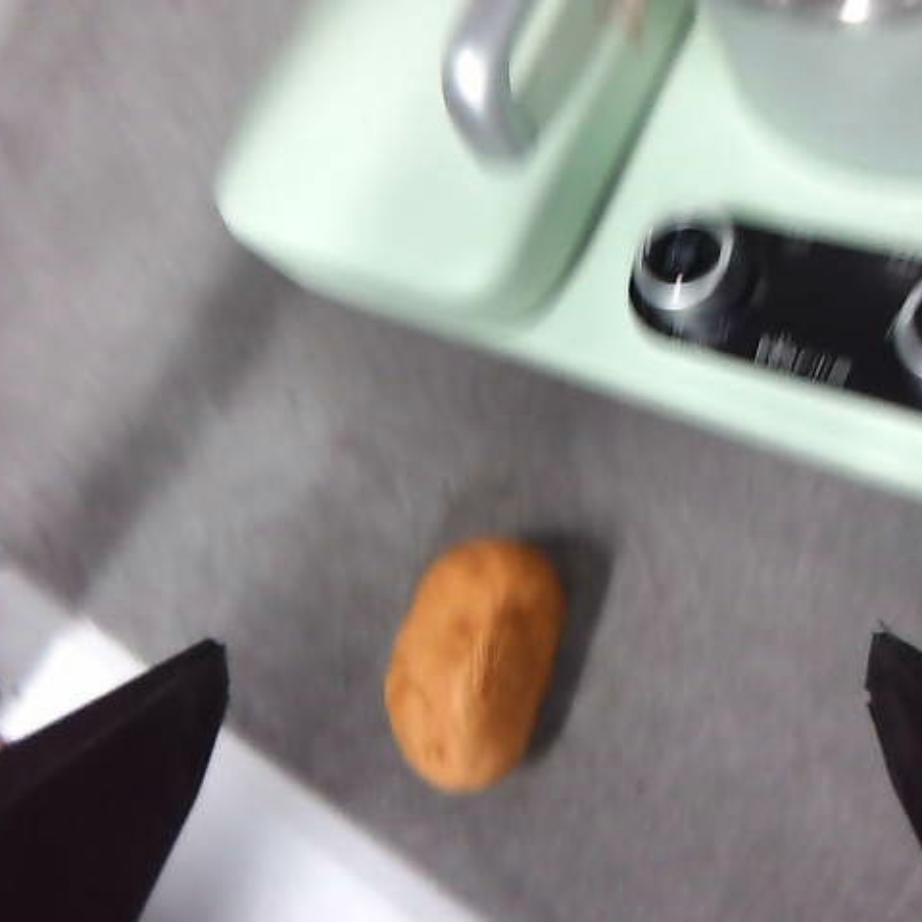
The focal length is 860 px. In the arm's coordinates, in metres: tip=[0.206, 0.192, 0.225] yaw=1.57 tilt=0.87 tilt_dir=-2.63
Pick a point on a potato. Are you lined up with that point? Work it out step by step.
Potato: at (467, 677)
Going straight down, the gripper lands at: (846, 734)
Offset right in the image ≈ -0.112 m
Offset up in the image ≈ 0.017 m
Image right, in the arm's axes = (cos(yaw), sin(yaw)) = (cos(1.57), sin(1.57)) = (0.001, 1.000)
Image up, in the arm's axes = (-sin(yaw), cos(yaw)) = (-1.000, 0.001)
Move = offset right × image right + offset up × image up = -0.112 × (0.001, 1.000) + 0.017 × (-1.000, 0.001) = (-0.017, -0.112) m
Goal = tip + move = (0.206, 0.192) + (-0.017, -0.112) = (0.189, 0.080) m
Length of the move = √((-0.017)² + (-0.112)²) = 0.113 m
Lined up (within 0.02 m)? 0.113 ≥ 0.02, so no
